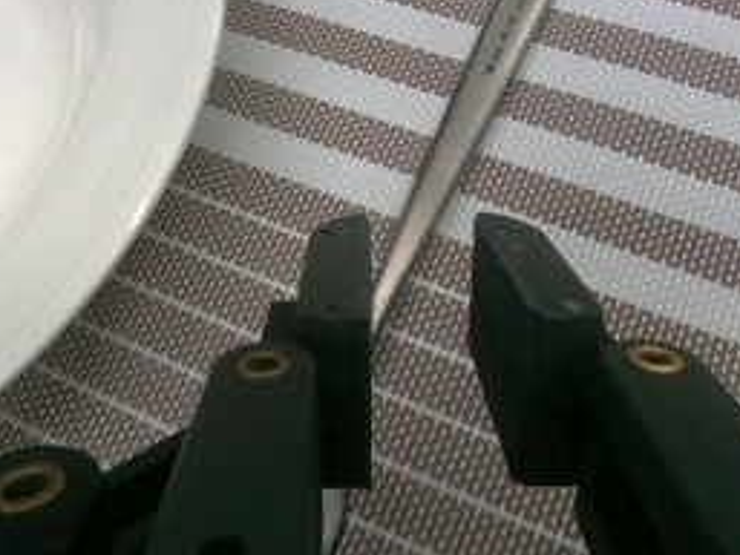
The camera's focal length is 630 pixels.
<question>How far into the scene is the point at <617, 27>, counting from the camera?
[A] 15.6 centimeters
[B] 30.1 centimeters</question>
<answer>A</answer>
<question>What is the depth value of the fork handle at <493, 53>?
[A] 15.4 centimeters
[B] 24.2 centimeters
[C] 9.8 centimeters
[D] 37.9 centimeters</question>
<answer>A</answer>
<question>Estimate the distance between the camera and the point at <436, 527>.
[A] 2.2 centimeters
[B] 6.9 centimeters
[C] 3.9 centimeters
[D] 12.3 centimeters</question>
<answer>D</answer>
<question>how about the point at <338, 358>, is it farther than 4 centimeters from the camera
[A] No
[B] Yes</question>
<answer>B</answer>
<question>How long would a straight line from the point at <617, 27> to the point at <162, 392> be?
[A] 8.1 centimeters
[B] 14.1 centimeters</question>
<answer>B</answer>
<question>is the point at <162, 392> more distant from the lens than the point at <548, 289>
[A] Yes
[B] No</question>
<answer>A</answer>
